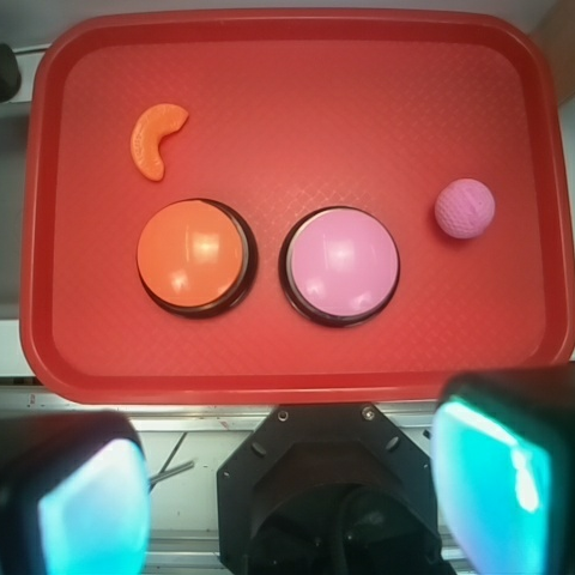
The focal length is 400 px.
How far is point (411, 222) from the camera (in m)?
0.30
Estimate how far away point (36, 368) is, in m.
0.28
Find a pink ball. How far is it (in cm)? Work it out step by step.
Position in the image: (466, 209)
Edges: (443, 231), (486, 188)
Apparent size = √((486 − 443)² + (231 − 188)²) = 61 px
Actual size ≈ 4.0 cm
Depth = focal length × actual size / apparent size = 400 × 4.0 / 61 = 26.2 cm
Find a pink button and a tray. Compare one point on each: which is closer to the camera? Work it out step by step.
Pink button: pixel (343, 264), depth ≈ 26.5 cm
Tray: pixel (289, 71), depth ≈ 31.1 cm
Compare the depths: 26.5 < 31.1
Answer: pink button
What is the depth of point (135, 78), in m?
0.31
